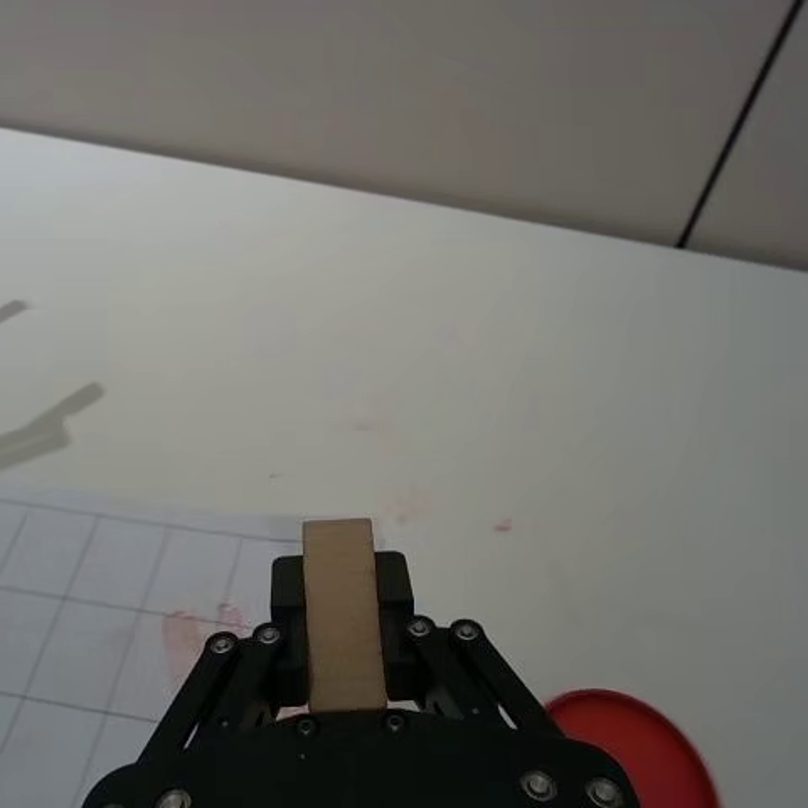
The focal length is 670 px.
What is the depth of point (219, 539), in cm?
29.3
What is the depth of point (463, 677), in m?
0.130
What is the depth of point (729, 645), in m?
0.257
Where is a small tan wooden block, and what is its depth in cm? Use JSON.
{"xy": [340, 554], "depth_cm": 15.8}
